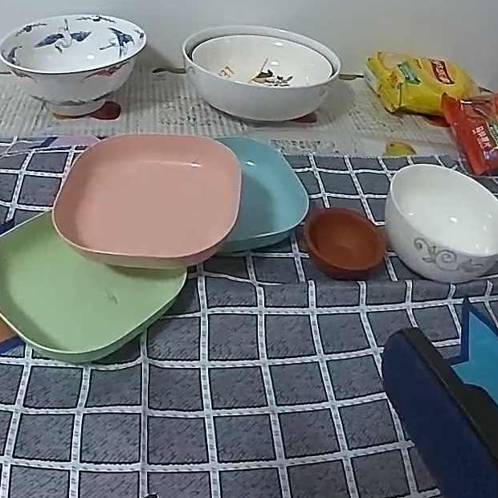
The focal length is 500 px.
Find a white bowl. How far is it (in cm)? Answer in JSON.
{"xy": [446, 225], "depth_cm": 41.8}
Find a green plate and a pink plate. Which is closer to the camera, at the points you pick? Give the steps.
Green plate: at (75, 308), depth: about 36.1 cm
Pink plate: at (147, 199), depth: about 42.1 cm
Compare the depths: 36.1 < 42.1
Closer: green plate
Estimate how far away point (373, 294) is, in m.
0.367
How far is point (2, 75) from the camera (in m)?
0.667
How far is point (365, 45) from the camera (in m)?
0.696
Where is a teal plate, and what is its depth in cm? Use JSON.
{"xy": [272, 195], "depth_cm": 47.2}
